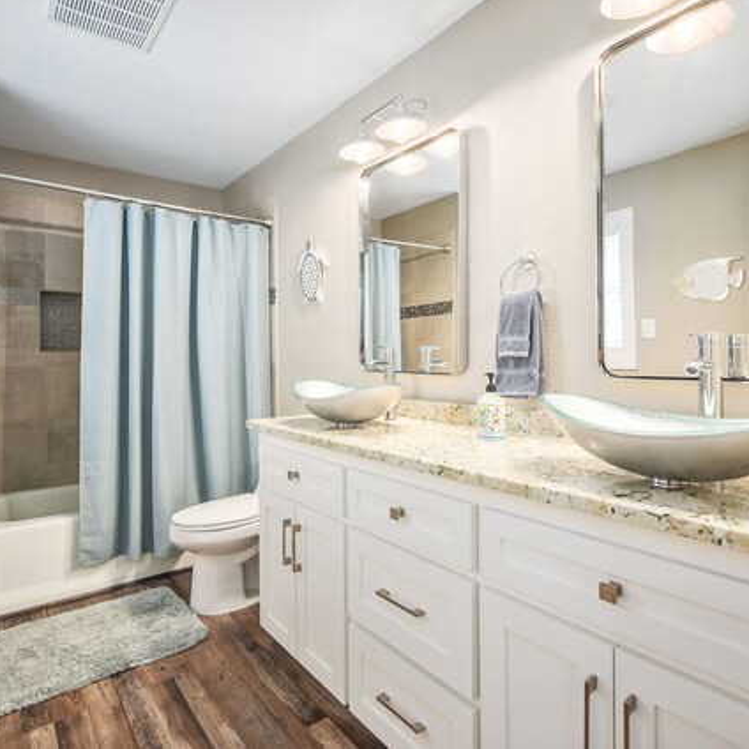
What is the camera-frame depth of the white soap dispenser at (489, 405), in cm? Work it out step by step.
Edges: (490, 372), (492, 440)
Actual span across the view ≈ 19.9 cm
Apparent span = sqrt((492 - 490)^2 + (440 - 372)^2) = 68 px
Focal length ≈ 510 px
Depth = focal length * actual span / apparent span = 510 * 19.9 / 68 = 149.2 cm
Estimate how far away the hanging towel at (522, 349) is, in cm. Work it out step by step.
Edges: (519, 290), (519, 397)
Actual span across the view ≈ 32.7 cm
Apparent span = 397 - 290 = 107 px
Depth = focal length * actual span / apparent span = 510 * 32.7 / 107 = 155.9 cm
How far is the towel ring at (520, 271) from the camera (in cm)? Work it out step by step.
Edges: (525, 253), (525, 291)
Actual span across the view ≈ 11.9 cm
Apparent span = 291 - 253 = 38 px
Depth = focal length * actual span / apparent span = 510 * 11.9 / 38 = 159.7 cm
